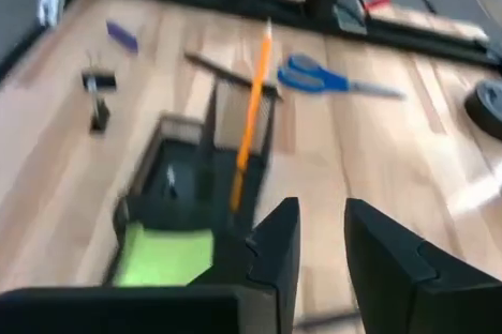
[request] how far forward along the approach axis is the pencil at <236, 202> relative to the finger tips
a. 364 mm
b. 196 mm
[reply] b.
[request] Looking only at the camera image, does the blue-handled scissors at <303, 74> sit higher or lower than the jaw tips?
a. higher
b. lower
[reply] a.
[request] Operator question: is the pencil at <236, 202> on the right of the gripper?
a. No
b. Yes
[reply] a.
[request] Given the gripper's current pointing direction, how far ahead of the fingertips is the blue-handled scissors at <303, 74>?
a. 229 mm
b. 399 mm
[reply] b.
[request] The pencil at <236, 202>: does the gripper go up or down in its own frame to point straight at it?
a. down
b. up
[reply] a.
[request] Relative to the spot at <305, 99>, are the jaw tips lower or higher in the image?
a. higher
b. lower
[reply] b.
